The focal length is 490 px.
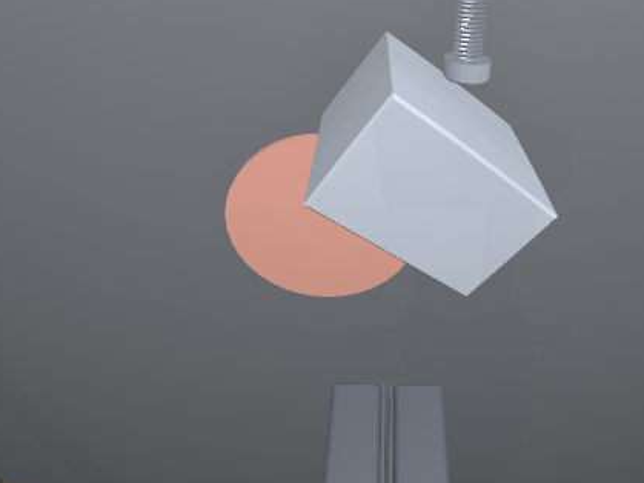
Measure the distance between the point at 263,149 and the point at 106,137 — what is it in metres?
0.080

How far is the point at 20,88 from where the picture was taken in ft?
0.673

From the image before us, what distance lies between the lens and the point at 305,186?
22.6 centimetres

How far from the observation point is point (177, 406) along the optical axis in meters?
0.368

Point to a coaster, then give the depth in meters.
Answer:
(297, 231), 0.242 meters

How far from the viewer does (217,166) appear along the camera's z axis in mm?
227

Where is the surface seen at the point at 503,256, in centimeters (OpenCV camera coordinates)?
(6.1, 0.5, 15.6)

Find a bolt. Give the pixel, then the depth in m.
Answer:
(471,13), 0.160 m

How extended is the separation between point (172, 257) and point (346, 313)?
0.344 feet

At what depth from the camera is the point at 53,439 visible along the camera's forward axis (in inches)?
17.71

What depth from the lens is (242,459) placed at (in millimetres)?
419

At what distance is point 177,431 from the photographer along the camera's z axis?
0.396 m

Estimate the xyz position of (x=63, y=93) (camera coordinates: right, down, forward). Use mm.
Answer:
(-126, -71, 206)

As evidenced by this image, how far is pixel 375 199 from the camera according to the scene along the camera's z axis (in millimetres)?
146

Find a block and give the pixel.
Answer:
[424,171]
